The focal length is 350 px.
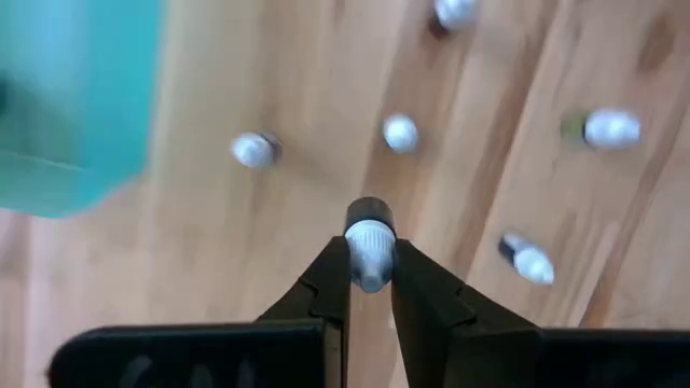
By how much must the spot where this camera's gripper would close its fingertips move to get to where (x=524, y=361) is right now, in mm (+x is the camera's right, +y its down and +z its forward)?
(11, 0, -69)

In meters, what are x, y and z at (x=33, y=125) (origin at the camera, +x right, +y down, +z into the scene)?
(-0.213, -0.049, 0.234)

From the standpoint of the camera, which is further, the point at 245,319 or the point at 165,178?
the point at 245,319

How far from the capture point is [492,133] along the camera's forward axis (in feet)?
0.738

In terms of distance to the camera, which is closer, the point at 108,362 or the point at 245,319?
the point at 108,362

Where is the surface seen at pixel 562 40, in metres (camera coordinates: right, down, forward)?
(0.132, -0.096, 0.212)

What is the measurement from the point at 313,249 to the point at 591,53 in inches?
8.57

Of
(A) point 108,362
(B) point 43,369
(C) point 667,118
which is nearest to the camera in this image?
(A) point 108,362

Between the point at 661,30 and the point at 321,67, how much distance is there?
207 mm

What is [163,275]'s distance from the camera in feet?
0.839

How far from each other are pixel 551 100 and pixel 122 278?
32.3 cm

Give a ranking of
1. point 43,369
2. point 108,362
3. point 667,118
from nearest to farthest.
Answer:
point 108,362, point 667,118, point 43,369

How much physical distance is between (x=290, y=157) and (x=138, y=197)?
11.2 cm

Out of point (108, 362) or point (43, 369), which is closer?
point (108, 362)

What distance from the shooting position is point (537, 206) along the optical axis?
0.234 m

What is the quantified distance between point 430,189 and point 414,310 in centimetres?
16.4

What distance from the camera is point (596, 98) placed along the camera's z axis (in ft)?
0.716

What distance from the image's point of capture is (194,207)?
9.59 inches

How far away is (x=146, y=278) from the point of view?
0.843 feet

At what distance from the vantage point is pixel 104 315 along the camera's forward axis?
0.265 metres

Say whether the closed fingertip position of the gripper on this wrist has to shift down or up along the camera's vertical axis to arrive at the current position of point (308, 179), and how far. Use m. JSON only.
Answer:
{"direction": "up", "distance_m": 0.031}

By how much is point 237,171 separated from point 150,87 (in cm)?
7.8

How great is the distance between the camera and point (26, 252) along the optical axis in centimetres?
25.5

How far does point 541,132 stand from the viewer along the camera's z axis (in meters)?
0.224

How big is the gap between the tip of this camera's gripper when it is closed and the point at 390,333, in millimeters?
172

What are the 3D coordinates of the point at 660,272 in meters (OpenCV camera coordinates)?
(0.218, 0.052, 0.241)

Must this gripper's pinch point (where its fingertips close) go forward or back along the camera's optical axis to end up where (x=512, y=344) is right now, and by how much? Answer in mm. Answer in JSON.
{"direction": "back", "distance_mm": 66}
